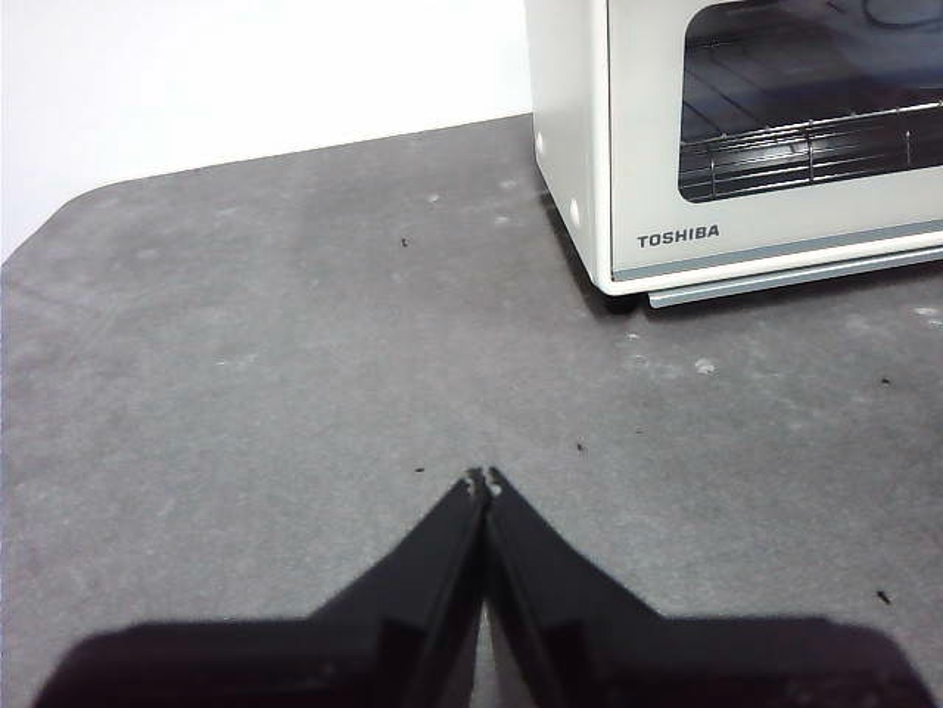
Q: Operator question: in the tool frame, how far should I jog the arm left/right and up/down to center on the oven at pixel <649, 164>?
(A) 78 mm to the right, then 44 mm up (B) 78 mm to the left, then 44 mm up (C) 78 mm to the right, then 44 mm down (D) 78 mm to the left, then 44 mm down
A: A
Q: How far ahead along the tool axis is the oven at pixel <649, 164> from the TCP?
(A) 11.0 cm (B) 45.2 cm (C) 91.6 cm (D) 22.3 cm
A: D
